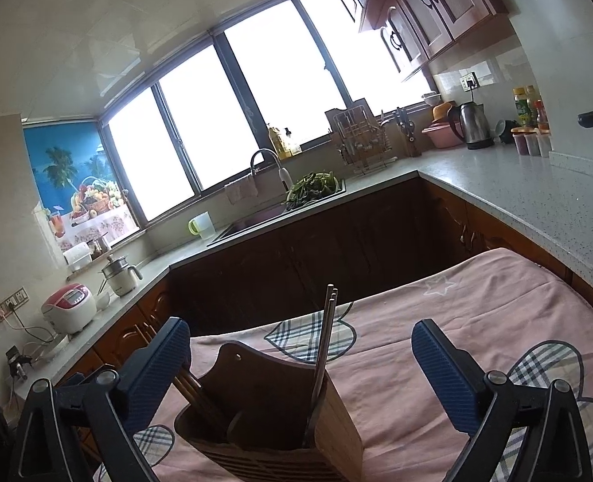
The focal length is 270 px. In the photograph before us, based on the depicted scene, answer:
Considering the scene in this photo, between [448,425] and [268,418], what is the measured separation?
0.192 metres

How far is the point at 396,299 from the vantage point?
0.462 meters

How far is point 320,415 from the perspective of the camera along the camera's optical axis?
0.554ft

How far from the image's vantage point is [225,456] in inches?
7.66

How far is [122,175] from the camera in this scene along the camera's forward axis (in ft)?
6.851

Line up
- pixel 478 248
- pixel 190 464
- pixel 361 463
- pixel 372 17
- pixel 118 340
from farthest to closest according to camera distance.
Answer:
pixel 372 17 → pixel 118 340 → pixel 478 248 → pixel 190 464 → pixel 361 463

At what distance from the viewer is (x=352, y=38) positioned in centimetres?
153.9

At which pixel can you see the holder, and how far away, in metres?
(275, 421), 0.204 metres

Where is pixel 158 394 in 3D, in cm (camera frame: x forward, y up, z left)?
(7.6, -5.4, 4.9)

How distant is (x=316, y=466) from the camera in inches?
6.57

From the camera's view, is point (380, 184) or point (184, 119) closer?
point (380, 184)

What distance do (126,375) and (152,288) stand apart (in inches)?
56.76

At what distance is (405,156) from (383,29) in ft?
2.736

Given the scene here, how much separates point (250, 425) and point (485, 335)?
12.27 inches

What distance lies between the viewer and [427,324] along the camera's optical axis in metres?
0.099

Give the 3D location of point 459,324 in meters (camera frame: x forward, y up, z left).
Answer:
(0.334, -0.122, -0.238)

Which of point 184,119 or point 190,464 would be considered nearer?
point 190,464

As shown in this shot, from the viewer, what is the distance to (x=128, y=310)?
1.103 m
